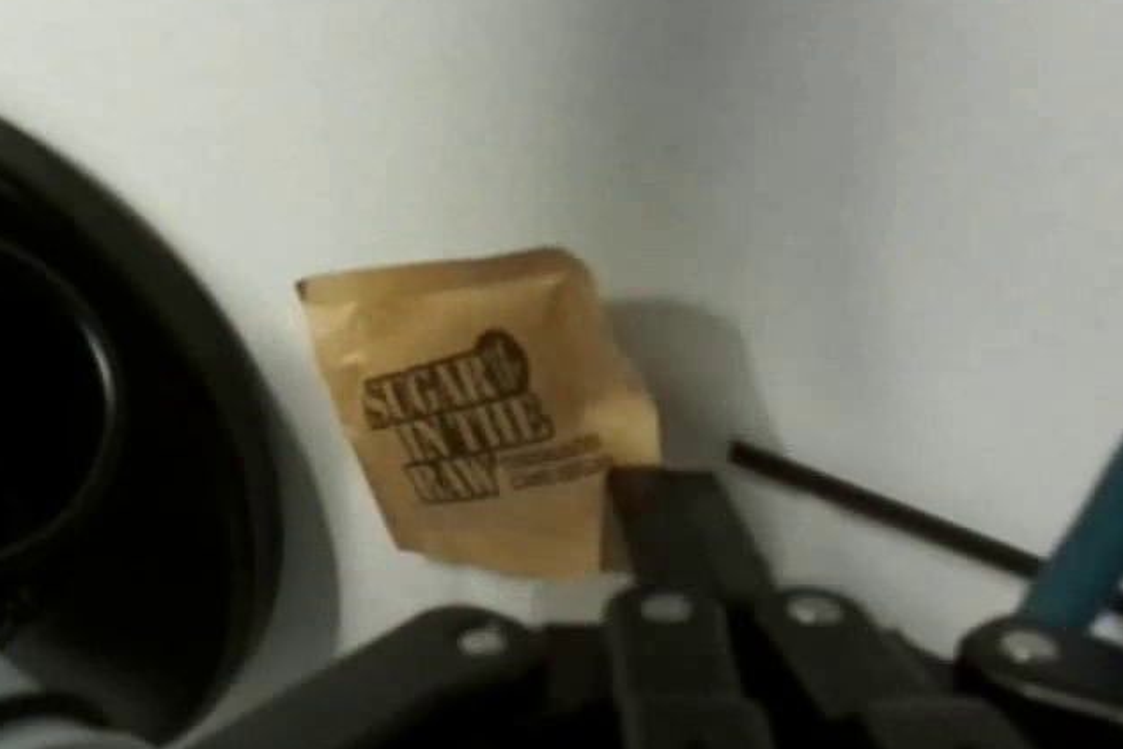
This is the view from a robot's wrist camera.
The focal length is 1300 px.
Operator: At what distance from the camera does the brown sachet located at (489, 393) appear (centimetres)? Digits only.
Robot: 16.7
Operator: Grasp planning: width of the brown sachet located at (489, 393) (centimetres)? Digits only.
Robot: 3.9
